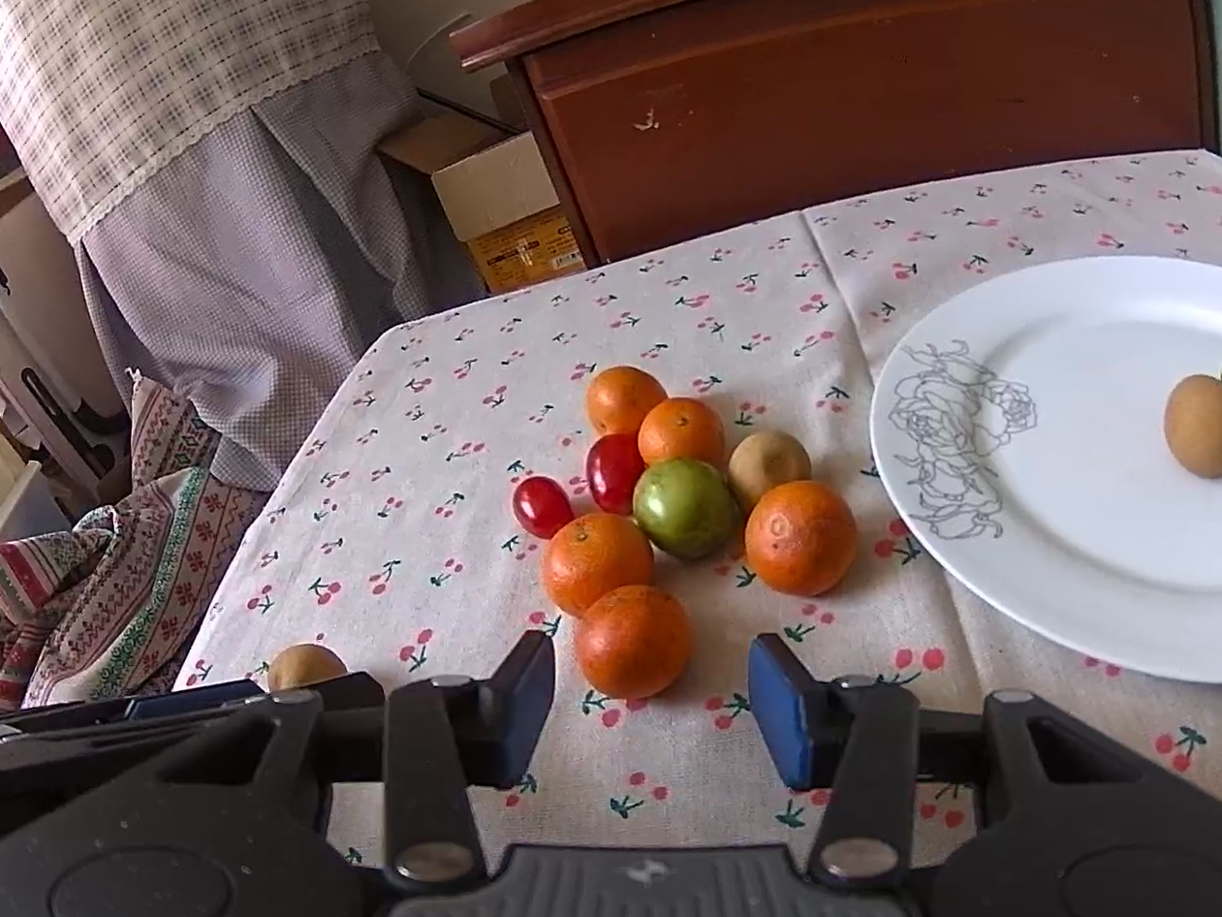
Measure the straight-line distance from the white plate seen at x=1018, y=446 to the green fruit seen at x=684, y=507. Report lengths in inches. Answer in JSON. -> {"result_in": 4}
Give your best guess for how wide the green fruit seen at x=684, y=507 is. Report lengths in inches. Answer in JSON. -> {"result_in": 1}
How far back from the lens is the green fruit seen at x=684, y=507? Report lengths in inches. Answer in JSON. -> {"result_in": 8}
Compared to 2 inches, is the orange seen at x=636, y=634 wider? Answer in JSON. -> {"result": false}
